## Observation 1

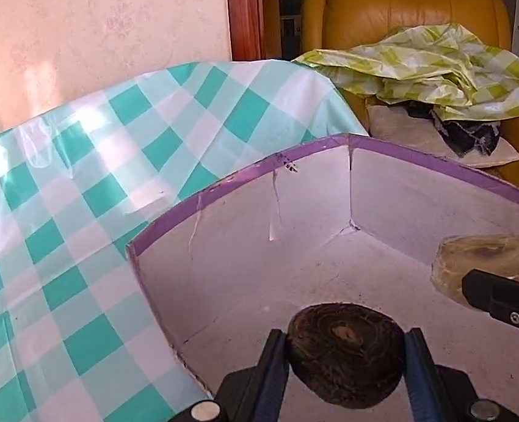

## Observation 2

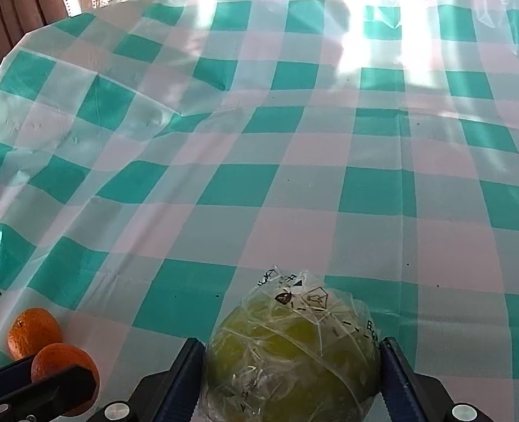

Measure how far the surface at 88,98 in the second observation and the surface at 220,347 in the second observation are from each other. About 36.3 cm, straight-line.
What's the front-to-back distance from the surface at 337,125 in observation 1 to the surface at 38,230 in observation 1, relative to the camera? That's about 9.5 cm.
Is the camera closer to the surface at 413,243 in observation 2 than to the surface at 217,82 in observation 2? yes
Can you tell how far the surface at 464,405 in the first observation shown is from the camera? It's about 6.9 cm away.
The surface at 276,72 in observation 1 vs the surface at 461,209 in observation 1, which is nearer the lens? The closer one is the surface at 461,209 in observation 1.
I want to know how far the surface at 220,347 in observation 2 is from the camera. About 10.1 cm from the camera.
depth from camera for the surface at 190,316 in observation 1 Around 31.3 cm.
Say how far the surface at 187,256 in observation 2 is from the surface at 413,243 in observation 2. 15.4 cm
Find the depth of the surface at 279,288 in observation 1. Looks like 35.4 cm.
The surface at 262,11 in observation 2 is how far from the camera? 46.2 cm or so.
